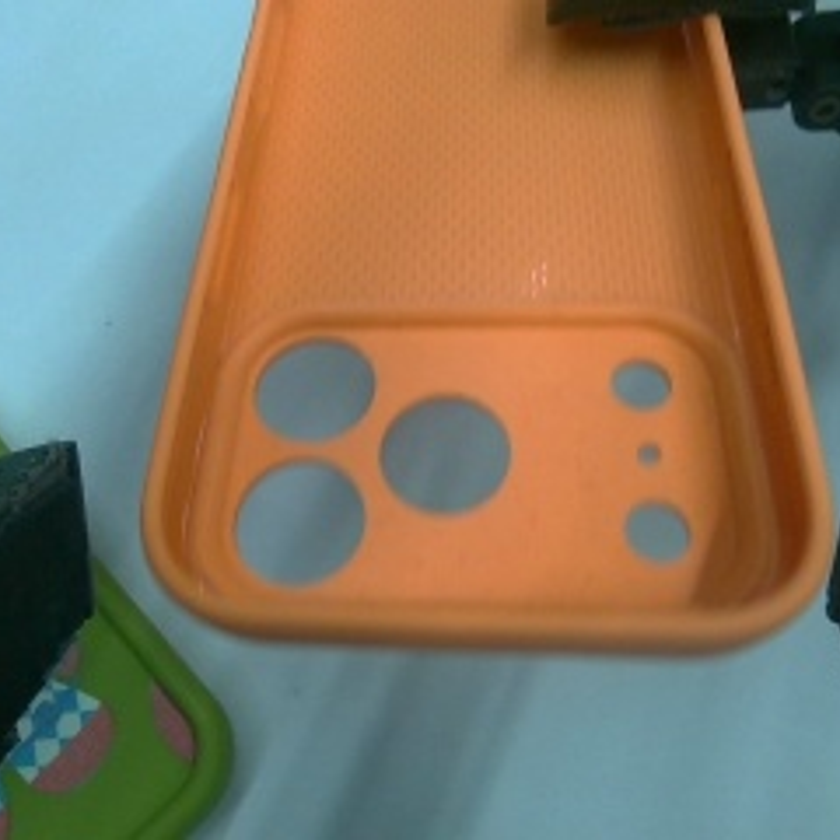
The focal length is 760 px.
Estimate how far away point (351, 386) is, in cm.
19.5
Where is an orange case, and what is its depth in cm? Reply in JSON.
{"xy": [488, 218], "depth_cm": 11.7}
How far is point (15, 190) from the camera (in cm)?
21.3
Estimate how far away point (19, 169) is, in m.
0.216
